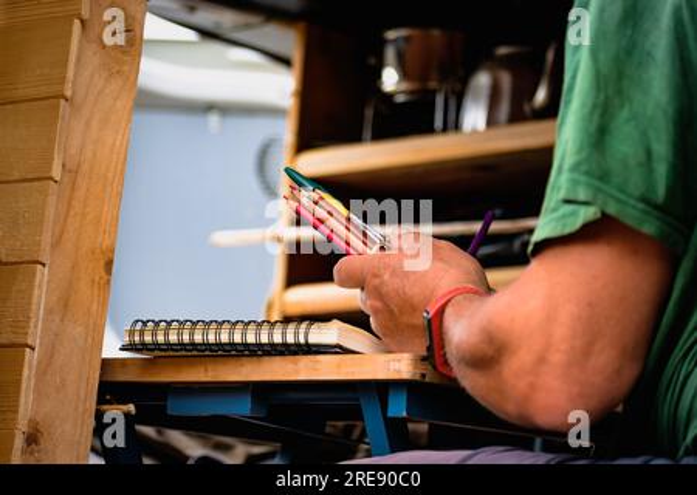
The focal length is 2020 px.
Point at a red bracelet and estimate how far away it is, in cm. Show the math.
Location: (437, 327)
Endpoints: (432, 365), (451, 290)
Span in the image = √((451 − 432)² + (365 − 290)²) = 77 px
True span ≈ 6.4 cm
Depth = focal length × true span / span in the image = 2020 × 6.4 / 77 = 167.9 cm
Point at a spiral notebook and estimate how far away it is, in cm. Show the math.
Location: (245, 339)
Endpoints: (127, 336), (381, 342)
Span in the image = √((381 − 127)² + (342 − 336)²) = 254 px
True span ≈ 22.1 cm
Depth = focal length × true span / span in the image = 2020 × 22.1 / 254 = 175.8 cm
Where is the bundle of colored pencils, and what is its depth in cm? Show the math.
Location: (346, 220)
Endpoints: (285, 200), (476, 251)
Span in the image = √((476 − 285)² + (251 − 200)²) = 198 px
True span ≈ 17.2 cm
Depth = focal length × true span / span in the image = 2020 × 17.2 / 198 = 175.5 cm
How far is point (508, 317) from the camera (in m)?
1.54
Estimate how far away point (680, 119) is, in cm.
152.7
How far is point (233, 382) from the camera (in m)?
1.79
